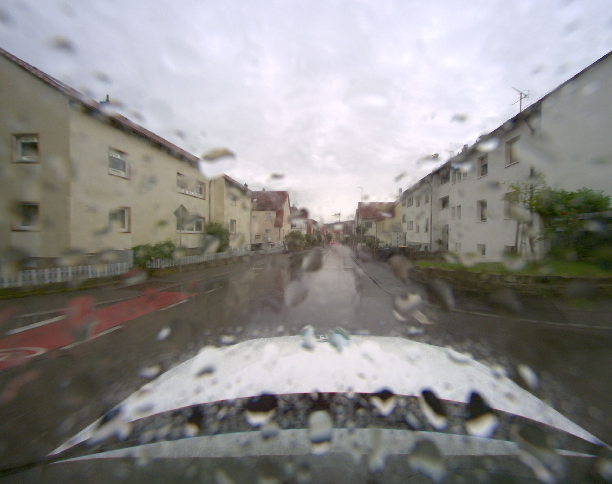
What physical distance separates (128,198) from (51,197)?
10.1 ft

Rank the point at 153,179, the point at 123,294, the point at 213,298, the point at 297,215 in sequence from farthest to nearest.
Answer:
1. the point at 297,215
2. the point at 213,298
3. the point at 153,179
4. the point at 123,294

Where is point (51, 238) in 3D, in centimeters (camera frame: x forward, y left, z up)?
(1136, 1061, 14)

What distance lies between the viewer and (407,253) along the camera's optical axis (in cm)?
1806

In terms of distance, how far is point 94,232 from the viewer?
1225 cm

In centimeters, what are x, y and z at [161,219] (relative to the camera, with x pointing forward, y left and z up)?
(1655, 902, 141)

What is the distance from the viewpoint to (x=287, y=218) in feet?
159

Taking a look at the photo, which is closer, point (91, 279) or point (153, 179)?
point (91, 279)

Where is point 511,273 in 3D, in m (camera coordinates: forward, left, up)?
(5.85, -5.06, -0.76)

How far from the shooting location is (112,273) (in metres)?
8.69

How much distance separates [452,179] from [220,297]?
847 inches

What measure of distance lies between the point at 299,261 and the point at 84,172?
113ft

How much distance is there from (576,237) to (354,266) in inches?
408

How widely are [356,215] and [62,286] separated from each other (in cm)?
6823

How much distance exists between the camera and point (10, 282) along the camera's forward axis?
6.81 meters

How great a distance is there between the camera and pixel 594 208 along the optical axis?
891 centimetres

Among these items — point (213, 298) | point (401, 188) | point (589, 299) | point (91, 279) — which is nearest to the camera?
point (589, 299)

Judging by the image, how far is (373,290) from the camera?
7.62m

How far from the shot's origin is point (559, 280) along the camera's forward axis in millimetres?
5283

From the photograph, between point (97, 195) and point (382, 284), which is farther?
point (97, 195)

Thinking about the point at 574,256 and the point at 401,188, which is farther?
the point at 401,188

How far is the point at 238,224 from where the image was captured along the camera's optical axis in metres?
26.2

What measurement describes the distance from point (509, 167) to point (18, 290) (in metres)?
19.0
